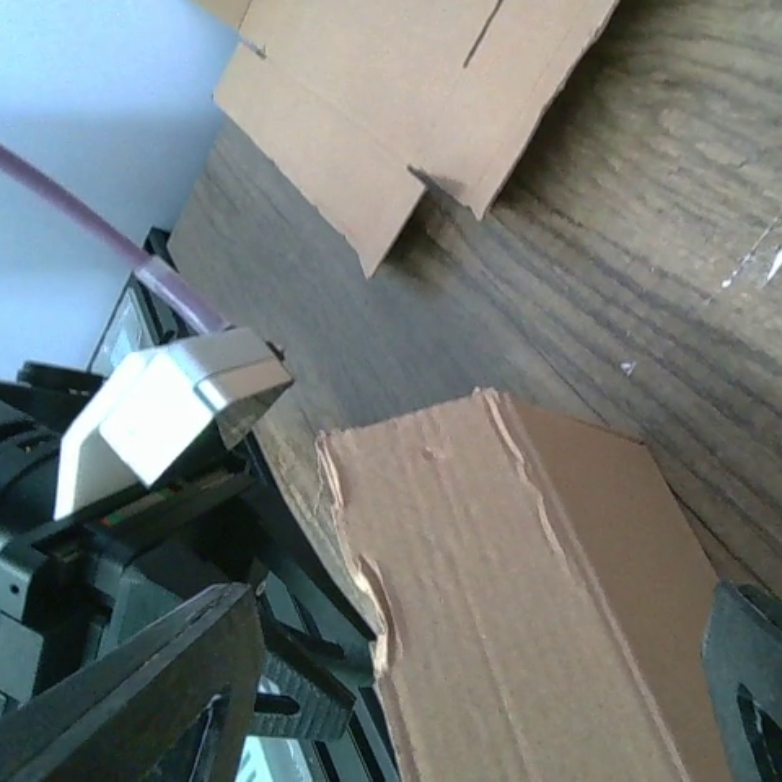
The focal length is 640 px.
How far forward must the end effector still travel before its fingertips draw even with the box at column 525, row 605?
around 3.2 centimeters
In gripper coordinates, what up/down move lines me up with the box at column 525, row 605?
down 2.7 centimeters
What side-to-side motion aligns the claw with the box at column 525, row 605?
right 0.9 centimeters
